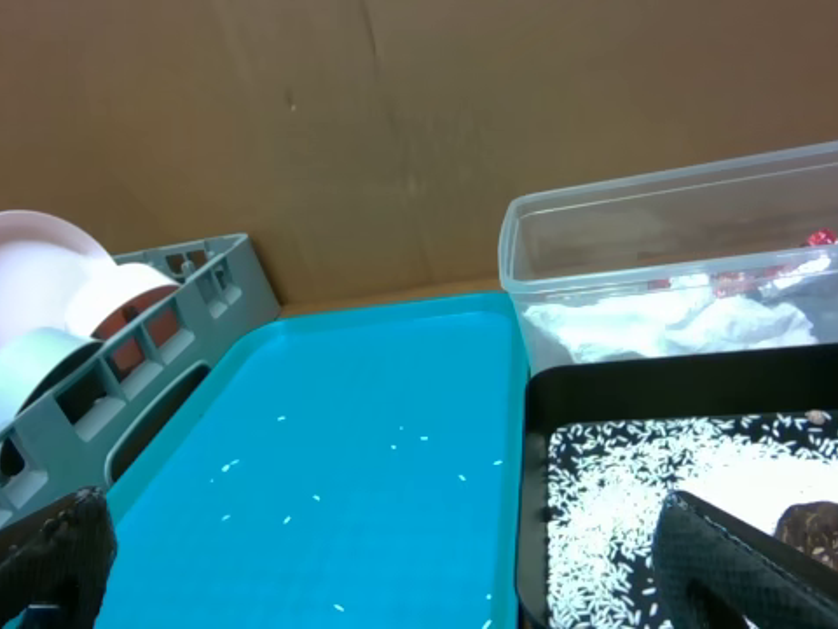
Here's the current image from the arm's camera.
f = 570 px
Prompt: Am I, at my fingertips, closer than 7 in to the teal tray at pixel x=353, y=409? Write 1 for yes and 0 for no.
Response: 0

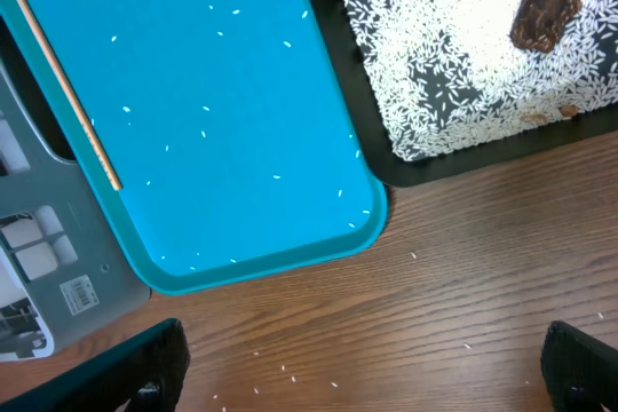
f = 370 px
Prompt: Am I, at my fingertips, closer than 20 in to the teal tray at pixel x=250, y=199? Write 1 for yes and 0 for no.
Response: 1

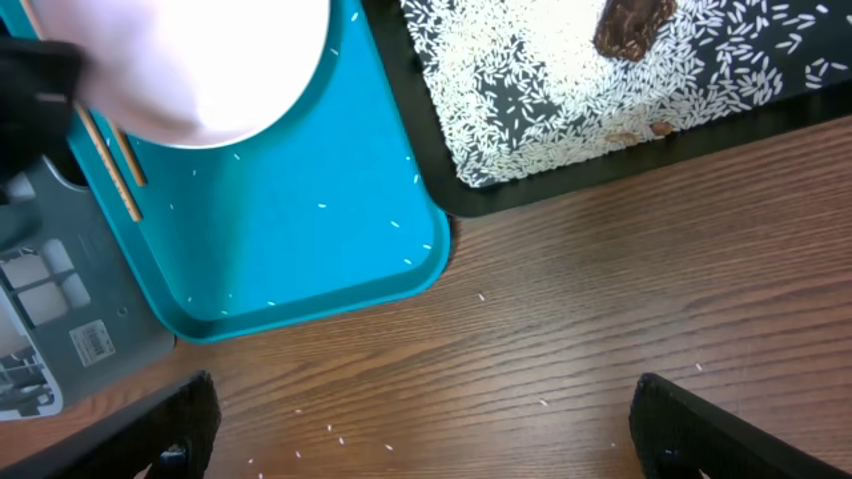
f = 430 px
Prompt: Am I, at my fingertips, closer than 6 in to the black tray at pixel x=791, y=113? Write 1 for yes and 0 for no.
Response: 0

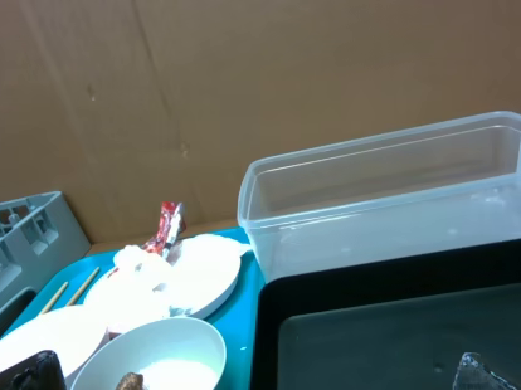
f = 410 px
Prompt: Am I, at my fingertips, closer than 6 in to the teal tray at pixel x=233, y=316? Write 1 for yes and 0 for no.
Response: 0

